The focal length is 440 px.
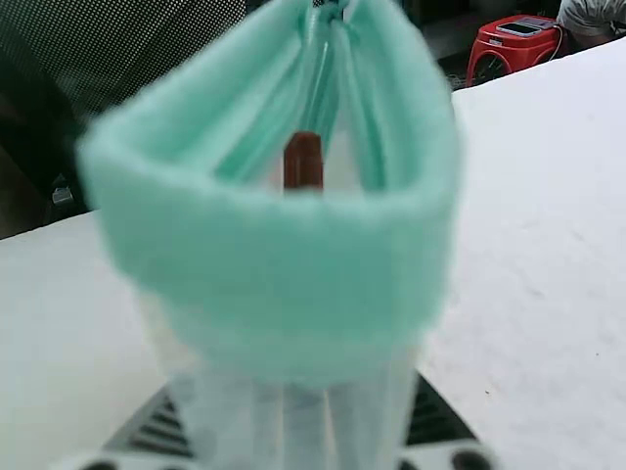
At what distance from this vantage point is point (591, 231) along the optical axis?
32.7cm

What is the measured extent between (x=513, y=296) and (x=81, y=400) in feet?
0.93

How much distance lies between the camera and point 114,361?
0.30 m

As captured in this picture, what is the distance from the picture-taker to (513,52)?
61.94 inches

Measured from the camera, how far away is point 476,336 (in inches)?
10.68

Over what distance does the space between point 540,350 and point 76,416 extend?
0.28 meters

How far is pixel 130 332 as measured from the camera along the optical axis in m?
0.32

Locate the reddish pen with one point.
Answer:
[303, 163]

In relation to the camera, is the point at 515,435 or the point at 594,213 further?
the point at 594,213

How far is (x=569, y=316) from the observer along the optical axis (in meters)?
0.27

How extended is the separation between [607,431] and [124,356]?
0.29 meters

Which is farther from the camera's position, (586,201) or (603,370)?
(586,201)

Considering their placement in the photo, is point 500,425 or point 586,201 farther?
point 586,201

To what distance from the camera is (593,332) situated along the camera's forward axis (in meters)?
0.26

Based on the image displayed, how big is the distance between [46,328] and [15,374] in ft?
0.13

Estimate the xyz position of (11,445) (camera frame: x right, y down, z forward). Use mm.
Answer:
(-180, 124, 260)

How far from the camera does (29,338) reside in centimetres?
32.6

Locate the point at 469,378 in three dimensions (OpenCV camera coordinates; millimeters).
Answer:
(88, 80, 251)
